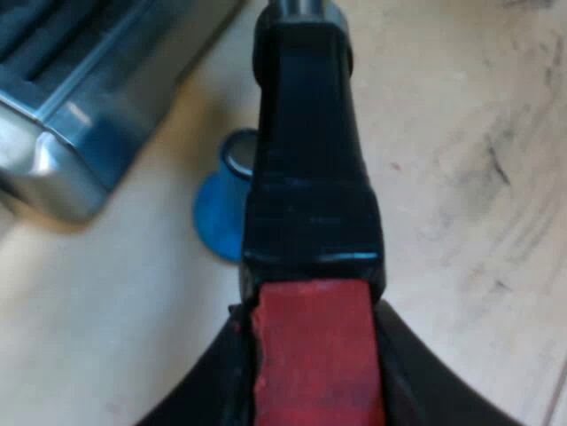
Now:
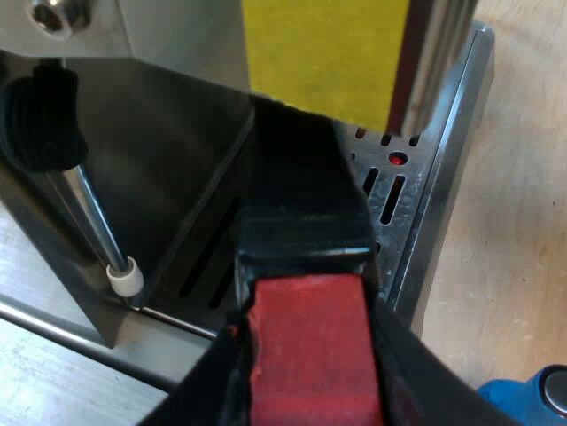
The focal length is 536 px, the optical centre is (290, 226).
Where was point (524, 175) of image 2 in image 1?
out of view
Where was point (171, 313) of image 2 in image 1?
out of view
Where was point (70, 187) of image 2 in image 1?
out of view
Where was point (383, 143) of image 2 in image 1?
out of view
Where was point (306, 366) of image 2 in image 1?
moved
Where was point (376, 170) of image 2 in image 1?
out of view
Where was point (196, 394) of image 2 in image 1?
on the gripper
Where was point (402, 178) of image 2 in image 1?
out of view
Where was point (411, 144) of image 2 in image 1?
out of view
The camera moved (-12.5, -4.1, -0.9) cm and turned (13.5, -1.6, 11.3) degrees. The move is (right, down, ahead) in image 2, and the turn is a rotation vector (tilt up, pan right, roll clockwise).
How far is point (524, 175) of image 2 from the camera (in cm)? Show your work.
Same point in image 1: out of view, so can't triangulate
Estimated depth ≈ 38.3 cm
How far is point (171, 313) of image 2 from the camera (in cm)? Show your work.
Same point in image 1: out of view, so can't triangulate
Estimated depth ≈ 25.2 cm
